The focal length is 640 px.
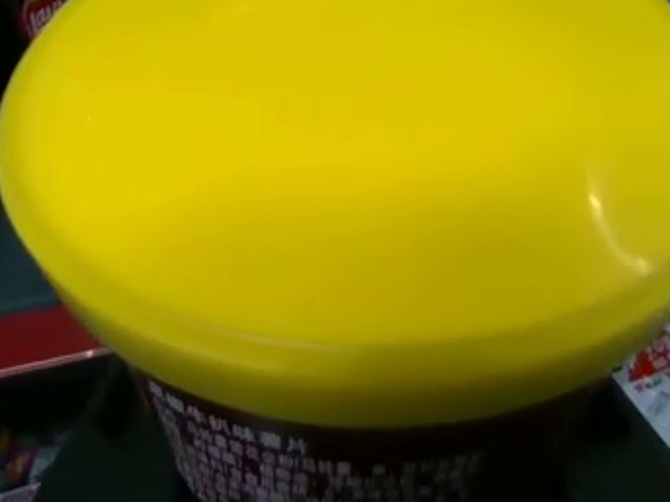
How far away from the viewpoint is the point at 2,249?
0.454 metres

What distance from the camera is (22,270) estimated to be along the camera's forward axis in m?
0.426

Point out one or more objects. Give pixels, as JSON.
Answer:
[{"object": "new can", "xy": [370, 163]}]

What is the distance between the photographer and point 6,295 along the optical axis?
0.403 metres

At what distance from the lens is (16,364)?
38.8 centimetres

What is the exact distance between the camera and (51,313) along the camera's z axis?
0.385m
